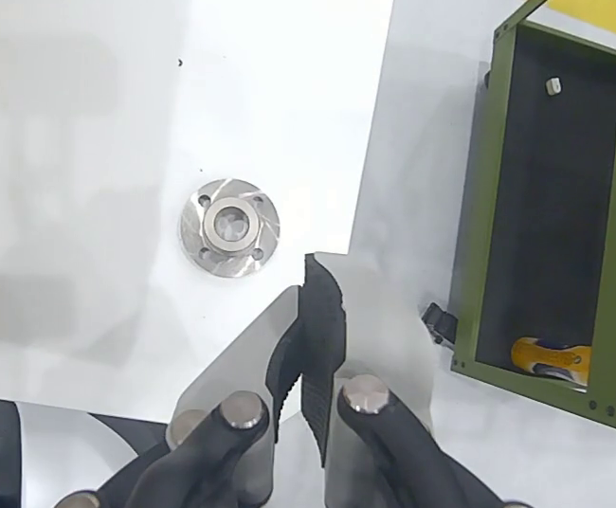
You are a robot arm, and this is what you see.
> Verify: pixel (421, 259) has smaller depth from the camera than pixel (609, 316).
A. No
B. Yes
A.
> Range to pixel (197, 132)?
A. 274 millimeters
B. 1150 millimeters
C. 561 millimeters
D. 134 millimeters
A.
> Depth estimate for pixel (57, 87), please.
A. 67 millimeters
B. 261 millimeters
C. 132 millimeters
B.
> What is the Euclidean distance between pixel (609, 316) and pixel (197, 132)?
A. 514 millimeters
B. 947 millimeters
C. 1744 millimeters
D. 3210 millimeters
A.
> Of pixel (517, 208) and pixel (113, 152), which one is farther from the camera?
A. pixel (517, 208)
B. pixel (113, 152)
A.
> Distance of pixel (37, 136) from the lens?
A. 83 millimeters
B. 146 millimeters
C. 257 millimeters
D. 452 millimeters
C.
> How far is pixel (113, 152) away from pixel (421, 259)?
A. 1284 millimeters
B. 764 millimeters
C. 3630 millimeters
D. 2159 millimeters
B.
